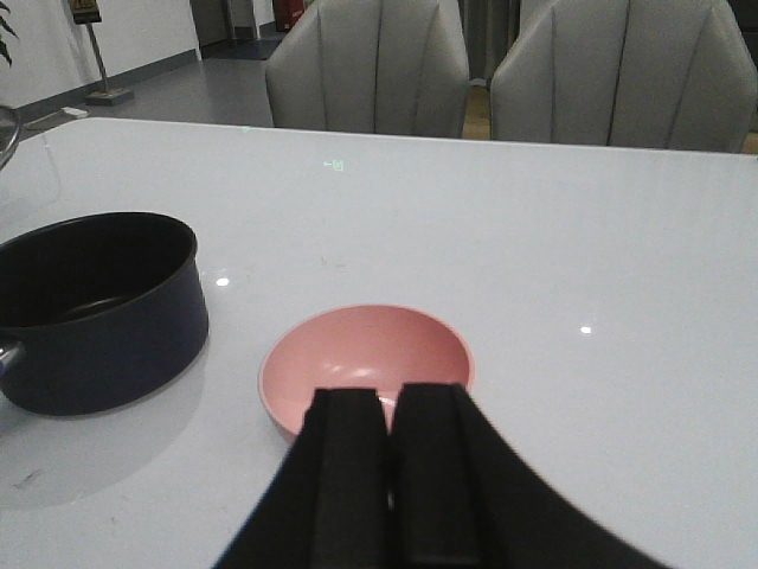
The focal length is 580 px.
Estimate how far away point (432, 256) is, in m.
0.597
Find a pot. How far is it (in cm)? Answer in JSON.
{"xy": [103, 314], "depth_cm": 38.1}
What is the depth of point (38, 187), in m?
0.814
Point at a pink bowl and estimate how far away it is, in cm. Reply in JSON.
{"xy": [380, 346], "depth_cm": 42.3}
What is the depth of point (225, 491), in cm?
36.1
